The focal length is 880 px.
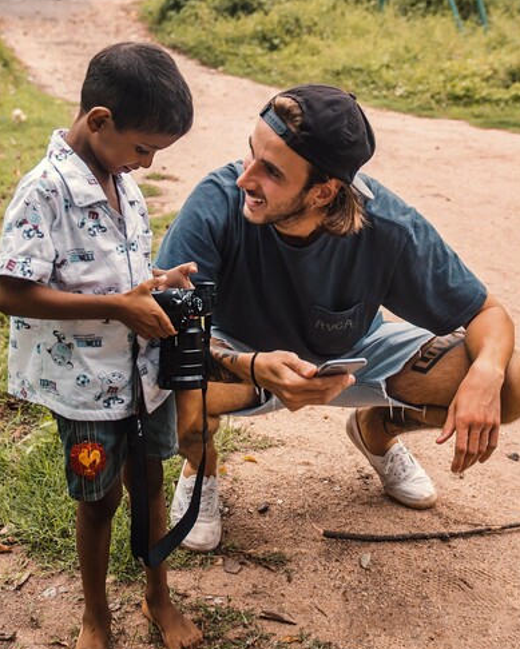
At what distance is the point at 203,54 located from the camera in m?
12.8

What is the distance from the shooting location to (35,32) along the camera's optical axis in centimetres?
1455

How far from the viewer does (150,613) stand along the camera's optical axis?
8.28 feet

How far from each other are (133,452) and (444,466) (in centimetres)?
171

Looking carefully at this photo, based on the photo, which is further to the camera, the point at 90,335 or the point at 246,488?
the point at 246,488

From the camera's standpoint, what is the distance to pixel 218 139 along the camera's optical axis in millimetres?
8878

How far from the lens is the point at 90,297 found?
2.00 m

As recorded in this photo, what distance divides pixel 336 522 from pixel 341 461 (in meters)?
0.46

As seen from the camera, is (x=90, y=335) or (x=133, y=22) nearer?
(x=90, y=335)

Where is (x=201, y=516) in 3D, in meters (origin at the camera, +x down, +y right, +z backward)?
(0.64, -0.20, -2.93)

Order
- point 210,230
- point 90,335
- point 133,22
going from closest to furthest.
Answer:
1. point 90,335
2. point 210,230
3. point 133,22

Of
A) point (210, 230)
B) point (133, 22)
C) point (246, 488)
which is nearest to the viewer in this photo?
point (210, 230)

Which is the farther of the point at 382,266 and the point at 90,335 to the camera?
the point at 382,266

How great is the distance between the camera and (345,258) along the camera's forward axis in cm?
281

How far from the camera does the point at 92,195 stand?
2069 mm

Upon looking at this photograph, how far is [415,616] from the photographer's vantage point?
2681mm

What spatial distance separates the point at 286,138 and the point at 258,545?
53.2 inches

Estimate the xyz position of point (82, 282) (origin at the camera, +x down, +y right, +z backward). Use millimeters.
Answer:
(-101, -426, -2100)

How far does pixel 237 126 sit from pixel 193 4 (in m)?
5.74

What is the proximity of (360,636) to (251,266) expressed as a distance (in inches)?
46.1

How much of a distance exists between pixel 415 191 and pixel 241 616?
17.4ft

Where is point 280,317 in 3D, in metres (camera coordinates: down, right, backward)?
(-0.02, 0.06, -2.89)

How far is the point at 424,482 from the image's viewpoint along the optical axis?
323cm
